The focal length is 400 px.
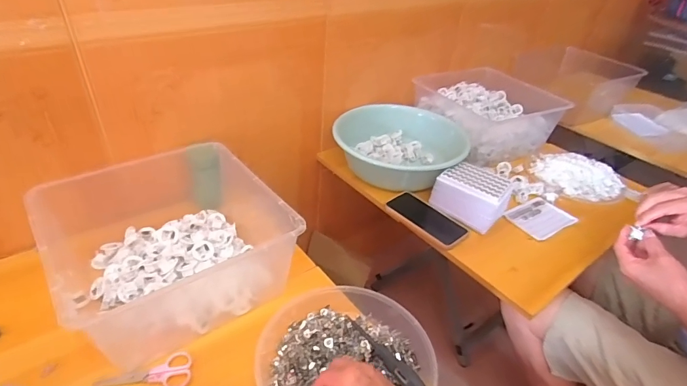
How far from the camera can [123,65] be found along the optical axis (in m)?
0.63

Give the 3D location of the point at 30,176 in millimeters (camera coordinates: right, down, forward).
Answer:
(-491, -25, 621)

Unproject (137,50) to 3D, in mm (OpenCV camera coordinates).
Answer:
(-323, -224, 629)

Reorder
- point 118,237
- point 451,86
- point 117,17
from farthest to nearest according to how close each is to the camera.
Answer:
1. point 451,86
2. point 118,237
3. point 117,17

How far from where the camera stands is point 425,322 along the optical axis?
4.029 ft

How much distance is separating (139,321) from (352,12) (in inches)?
28.32

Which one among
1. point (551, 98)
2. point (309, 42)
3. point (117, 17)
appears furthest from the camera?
point (551, 98)

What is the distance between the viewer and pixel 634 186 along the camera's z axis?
98.6cm

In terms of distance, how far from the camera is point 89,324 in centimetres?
49.9

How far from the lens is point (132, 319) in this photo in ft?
1.73

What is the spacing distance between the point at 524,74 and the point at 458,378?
3.278ft

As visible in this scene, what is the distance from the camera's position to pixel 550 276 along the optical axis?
713 mm

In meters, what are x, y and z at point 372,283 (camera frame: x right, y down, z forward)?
(0.094, 0.296, 1.281)

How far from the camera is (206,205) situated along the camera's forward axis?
0.76 meters

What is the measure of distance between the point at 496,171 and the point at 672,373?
0.50m

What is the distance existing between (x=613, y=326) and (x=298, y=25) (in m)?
0.80

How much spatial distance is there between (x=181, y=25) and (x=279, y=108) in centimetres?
26.4

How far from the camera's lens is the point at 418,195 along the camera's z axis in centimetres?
84.5

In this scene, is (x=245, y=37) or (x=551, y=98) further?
(x=551, y=98)

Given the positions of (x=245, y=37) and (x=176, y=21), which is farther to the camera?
(x=245, y=37)

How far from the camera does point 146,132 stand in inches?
27.96

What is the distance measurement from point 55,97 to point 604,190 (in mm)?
1095
